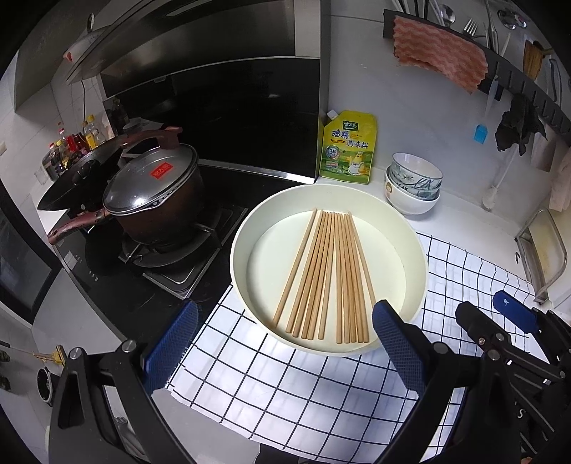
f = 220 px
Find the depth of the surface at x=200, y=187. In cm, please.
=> 36.8 cm.
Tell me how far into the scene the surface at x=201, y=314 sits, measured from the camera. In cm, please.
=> 32.2 cm.
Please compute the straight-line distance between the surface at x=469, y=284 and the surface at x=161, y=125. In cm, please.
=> 92.3 cm.
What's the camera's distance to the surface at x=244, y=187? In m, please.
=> 0.512 m.
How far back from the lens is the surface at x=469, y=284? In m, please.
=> 0.323 m.
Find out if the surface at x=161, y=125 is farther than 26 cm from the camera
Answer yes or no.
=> Yes.
